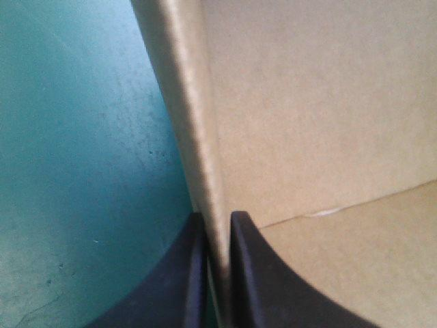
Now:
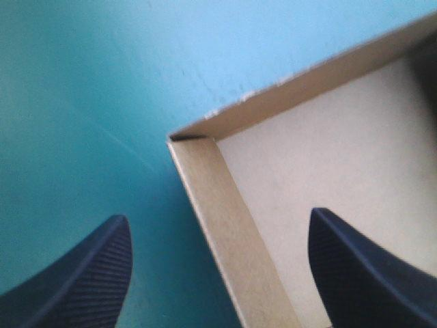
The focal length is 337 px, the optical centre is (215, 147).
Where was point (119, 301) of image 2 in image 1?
on the gripper
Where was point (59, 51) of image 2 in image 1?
out of view
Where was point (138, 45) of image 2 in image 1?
out of view
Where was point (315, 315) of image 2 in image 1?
hidden
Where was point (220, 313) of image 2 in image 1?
[158, 252]
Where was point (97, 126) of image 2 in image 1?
[36, 29]
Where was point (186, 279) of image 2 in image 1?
[123, 212]
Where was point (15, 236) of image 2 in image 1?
out of view
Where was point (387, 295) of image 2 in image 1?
on the gripper
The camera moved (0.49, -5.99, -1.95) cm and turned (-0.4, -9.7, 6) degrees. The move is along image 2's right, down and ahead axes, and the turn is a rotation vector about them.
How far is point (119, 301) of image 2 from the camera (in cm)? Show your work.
In image 1: it moves with the camera, so can't triangulate
Estimated depth ~ 10.7 cm
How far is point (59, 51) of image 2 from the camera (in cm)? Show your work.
In image 1: out of view, so can't triangulate
Estimated depth ~ 29.3 cm
